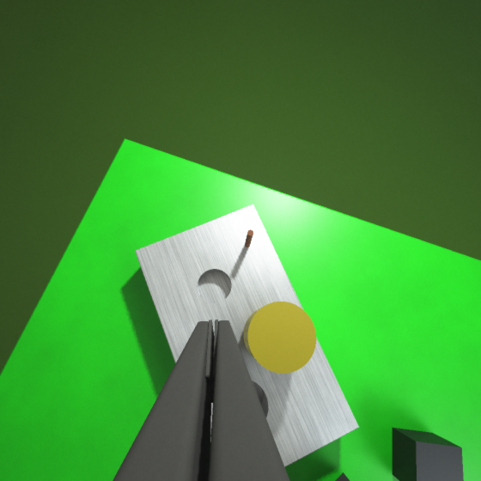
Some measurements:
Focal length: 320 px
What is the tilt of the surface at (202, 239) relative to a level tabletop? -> 0 deg.
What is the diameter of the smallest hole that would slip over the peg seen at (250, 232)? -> 0.004 m.
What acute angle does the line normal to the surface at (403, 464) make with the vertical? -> 90 deg.
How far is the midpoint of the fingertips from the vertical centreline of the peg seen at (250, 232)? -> 0.069 m.
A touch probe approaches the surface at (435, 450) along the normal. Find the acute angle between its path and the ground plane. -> 90 deg.
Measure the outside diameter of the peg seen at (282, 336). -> 0.041 m.
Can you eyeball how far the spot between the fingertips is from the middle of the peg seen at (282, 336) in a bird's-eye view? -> 0.037 m.
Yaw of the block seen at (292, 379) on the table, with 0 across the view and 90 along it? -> 66 deg.
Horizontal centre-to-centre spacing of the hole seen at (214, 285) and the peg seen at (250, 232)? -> 0.041 m.
